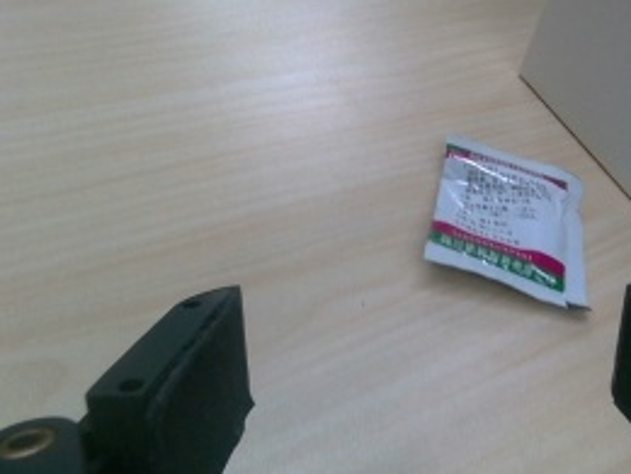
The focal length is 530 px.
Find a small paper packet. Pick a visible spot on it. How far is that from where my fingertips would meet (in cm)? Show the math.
Where the fingertips would meet: pixel (423, 319), depth ≈ 11.4 cm
Small paper packet: pixel (506, 234), depth ≈ 22.0 cm
Forward = object depth − fingertip depth = 22.0 − 11.4 = 10.6 cm
Right of the fingertips ≈ 4.3 cm
Down from the fingertips ≈ -2.8 cm
Distance = √(forward² + right² + down²) = √(10.6² + 4.3² + (-2.8)²) = 11.8 cm
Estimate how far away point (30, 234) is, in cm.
19.8
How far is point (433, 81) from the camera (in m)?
0.29
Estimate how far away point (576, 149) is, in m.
0.27
